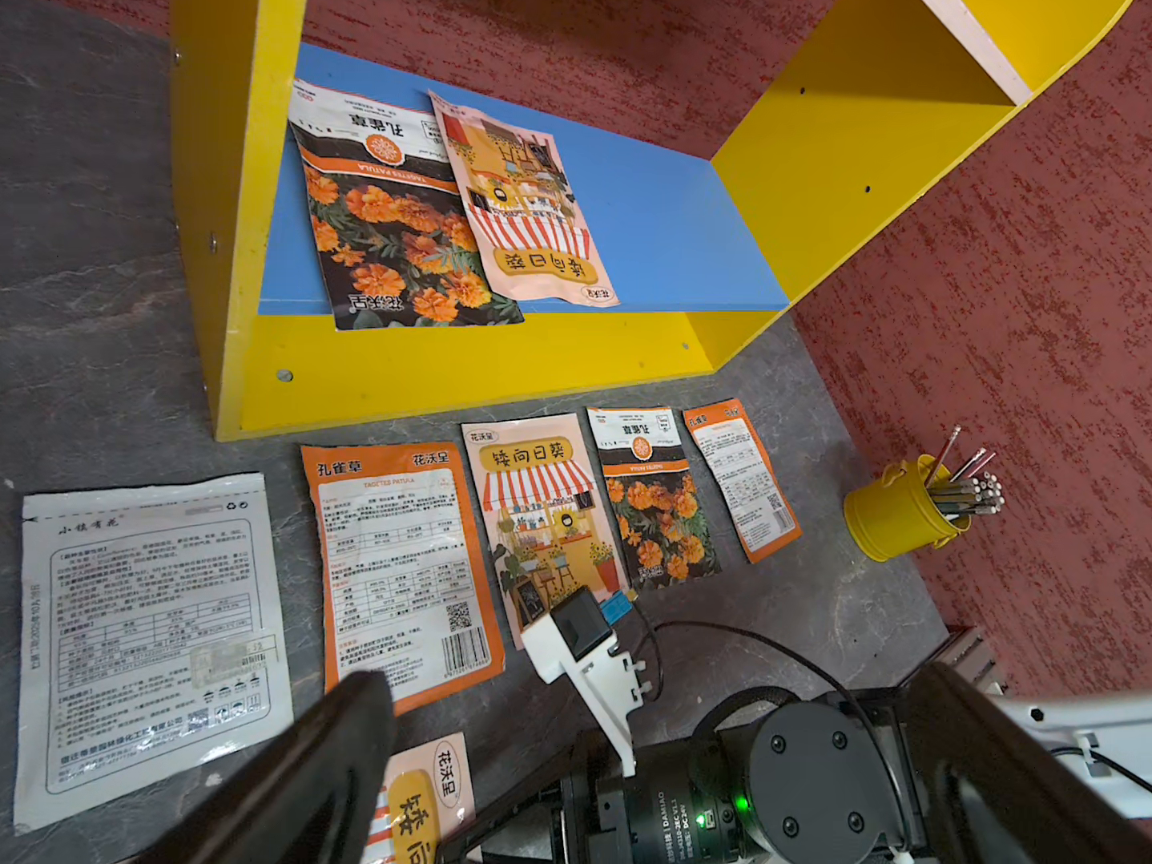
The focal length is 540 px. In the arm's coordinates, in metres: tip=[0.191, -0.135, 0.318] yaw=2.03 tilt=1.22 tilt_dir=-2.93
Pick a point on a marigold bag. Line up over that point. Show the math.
Marigold bag: pixel (393, 216)
Going straight down, the gripper lands at: (328, 797)
Error right in the image ≈ -0.077 m, after correcting for the viewing angle (in raw pixels, the point is right of the landing spot)
Error up in the image ≈ 0.262 m
Image right, in the arm's axes = (cos(yaw), sin(yaw)) = (cos(2.03), sin(2.03)) = (-0.443, 0.896)
Image up, in the arm's axes = (-sin(yaw), cos(yaw)) = (-0.896, -0.443)
Move = error right × image right + error up × image up = -0.077 × (-0.443, 0.896) + 0.262 × (-0.896, -0.443) = (-0.201, -0.185) m
Goal = tip + move = (0.191, -0.135) + (-0.201, -0.185) = (-0.010, -0.320) m
Length of the move = √((-0.201)² + (-0.185)²) = 0.273 m
Lined up already (within 0.02 m)? 0.273 ≥ 0.02, so no
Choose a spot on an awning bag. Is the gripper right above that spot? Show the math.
Awning bag: pixel (530, 210)
Going straight down, the gripper lands at: (328, 797)
Error right in the image ≈ 0.003 m
Error up in the image ≈ 0.331 m
Image right, in the arm's axes = (cos(yaw), sin(yaw)) = (cos(2.03), sin(2.03)) = (-0.443, 0.896)
Image up, in the arm's axes = (-sin(yaw), cos(yaw)) = (-0.896, -0.443)
Move = error right × image right + error up × image up = 0.003 × (-0.443, 0.896) + 0.331 × (-0.896, -0.443) = (-0.298, -0.144) m
Goal = tip + move = (0.191, -0.135) + (-0.298, -0.144) = (-0.107, -0.279) m
Length of the move = √((-0.298)² + (-0.144)²) = 0.331 m
Lined up (within 0.02 m)? 0.331 ≥ 0.02, so no
